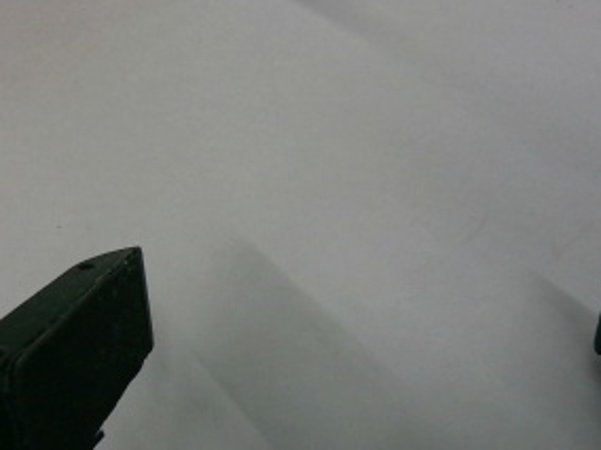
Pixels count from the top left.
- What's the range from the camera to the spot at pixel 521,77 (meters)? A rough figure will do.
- 0.14 meters
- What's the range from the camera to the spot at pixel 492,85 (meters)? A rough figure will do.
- 0.13 meters
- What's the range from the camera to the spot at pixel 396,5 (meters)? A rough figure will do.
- 0.16 meters
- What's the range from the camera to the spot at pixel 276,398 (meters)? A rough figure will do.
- 0.10 meters
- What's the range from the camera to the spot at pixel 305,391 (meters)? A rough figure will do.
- 0.10 meters
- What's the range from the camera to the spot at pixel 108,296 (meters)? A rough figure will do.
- 0.08 meters
